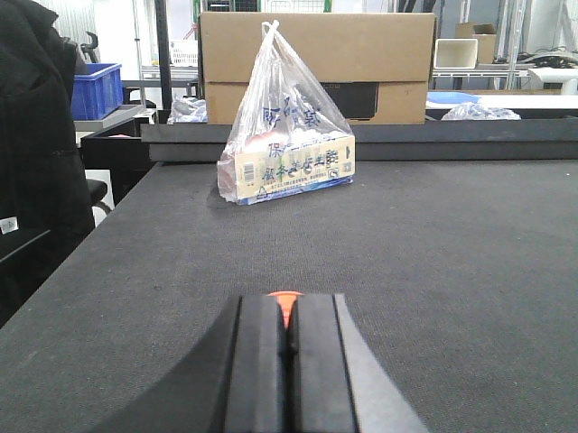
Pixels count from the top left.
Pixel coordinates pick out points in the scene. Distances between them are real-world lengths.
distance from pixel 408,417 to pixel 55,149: 103 centimetres.
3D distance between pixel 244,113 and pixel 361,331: 41 centimetres.
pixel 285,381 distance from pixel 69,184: 102 centimetres.
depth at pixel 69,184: 99 centimetres.
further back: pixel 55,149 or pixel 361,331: Pixel 55,149.
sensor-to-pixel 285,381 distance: 8 centimetres.
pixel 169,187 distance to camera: 77 centimetres.
